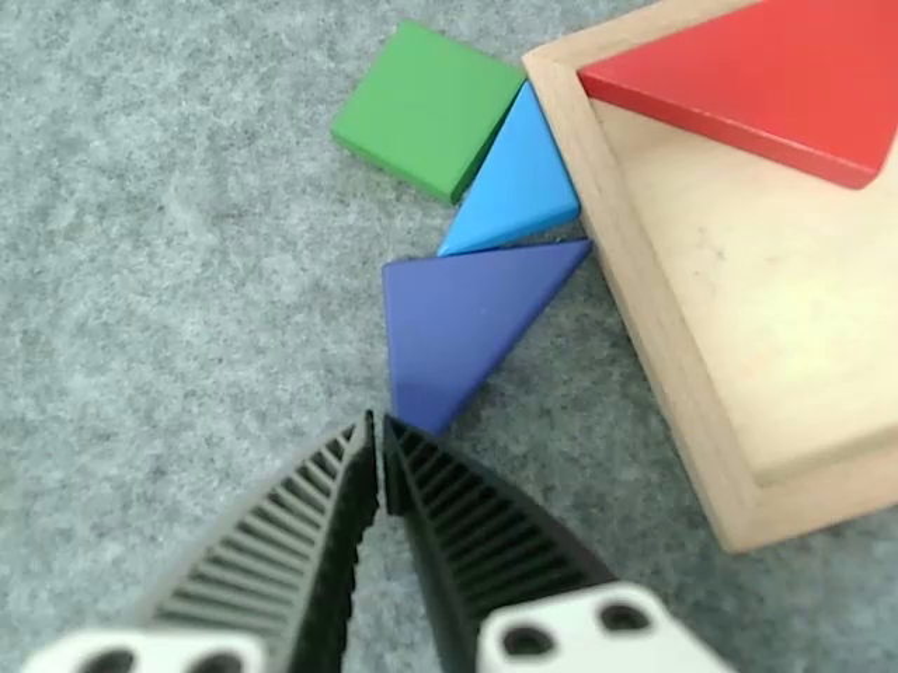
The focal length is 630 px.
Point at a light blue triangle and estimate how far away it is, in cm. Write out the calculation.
Location: (519, 174)
Edge pixels: (482, 167), (577, 218)
Size in pixels = √((577 - 482)² + (218 - 167)²) = 108 px
Actual size ≈ 2.5 cm
Distance from the camera = focal length × actual size / size in pixels = 630 × 2.5 / 108 = 14.6 cm
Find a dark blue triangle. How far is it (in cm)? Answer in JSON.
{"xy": [456, 330], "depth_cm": 13.8}
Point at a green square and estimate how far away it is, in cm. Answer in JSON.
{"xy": [428, 105], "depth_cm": 15.0}
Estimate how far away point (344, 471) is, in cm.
10.5
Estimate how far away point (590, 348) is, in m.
0.142
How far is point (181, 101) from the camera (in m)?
0.171
